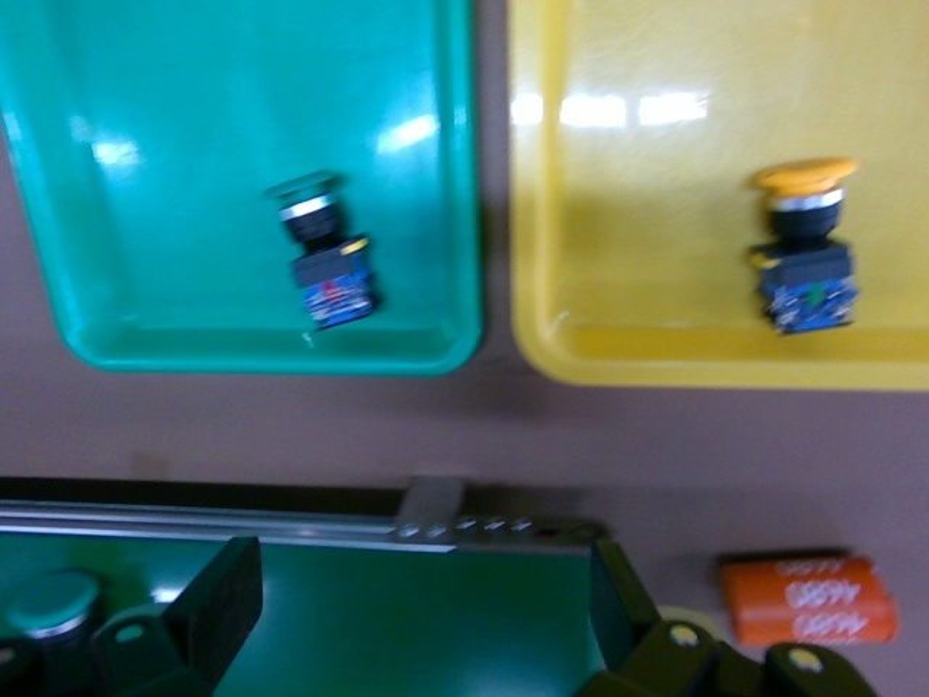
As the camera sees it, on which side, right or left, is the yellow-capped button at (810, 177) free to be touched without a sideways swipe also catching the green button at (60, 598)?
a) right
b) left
a) right
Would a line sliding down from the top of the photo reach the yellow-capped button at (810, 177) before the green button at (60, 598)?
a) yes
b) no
a) yes
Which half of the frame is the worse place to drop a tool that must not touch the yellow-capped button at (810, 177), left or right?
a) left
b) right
b) right
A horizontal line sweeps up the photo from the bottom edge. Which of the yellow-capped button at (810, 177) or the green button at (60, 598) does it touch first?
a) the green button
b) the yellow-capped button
a) the green button
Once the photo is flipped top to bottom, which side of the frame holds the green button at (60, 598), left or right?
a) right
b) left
b) left
